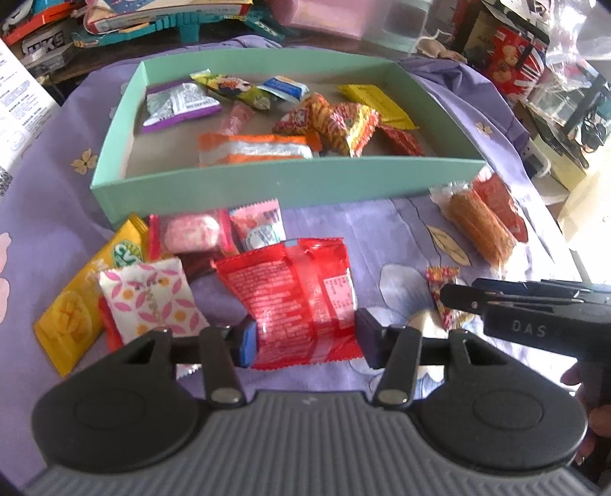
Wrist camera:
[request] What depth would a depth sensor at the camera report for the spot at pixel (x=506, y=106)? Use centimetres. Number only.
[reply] 45.6
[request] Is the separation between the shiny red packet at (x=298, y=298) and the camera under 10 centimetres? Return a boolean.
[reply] False
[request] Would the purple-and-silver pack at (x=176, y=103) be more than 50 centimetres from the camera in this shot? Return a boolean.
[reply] False
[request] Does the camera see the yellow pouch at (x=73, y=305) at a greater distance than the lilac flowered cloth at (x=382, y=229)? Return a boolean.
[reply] False
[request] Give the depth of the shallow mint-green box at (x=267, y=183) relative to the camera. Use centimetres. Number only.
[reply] 21.3
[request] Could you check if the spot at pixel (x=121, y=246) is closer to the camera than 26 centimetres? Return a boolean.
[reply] True
